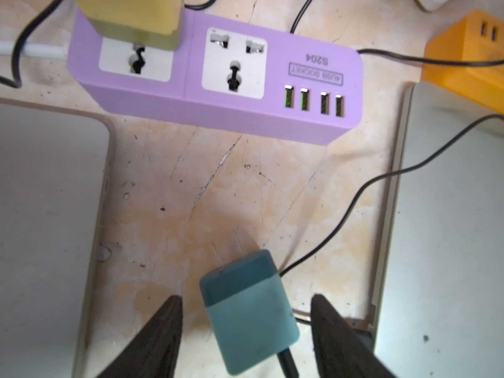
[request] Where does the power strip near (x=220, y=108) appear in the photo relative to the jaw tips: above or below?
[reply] above
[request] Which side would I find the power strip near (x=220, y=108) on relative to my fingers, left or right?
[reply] left
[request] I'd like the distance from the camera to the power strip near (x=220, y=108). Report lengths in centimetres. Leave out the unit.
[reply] 11
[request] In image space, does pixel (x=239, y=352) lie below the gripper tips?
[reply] yes
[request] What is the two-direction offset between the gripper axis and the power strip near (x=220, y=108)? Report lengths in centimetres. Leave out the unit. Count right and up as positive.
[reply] (-1, 7)
